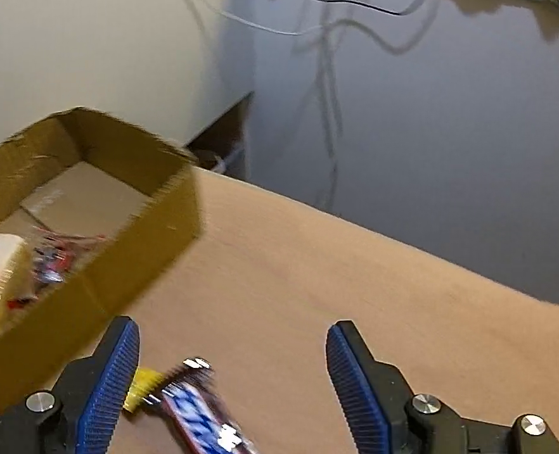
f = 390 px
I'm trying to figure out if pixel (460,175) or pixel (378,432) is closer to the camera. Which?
pixel (378,432)
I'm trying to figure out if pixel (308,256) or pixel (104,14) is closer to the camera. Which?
pixel (308,256)
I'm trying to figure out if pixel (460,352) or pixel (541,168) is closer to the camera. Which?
pixel (460,352)
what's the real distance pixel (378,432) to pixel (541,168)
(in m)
about 0.646 m
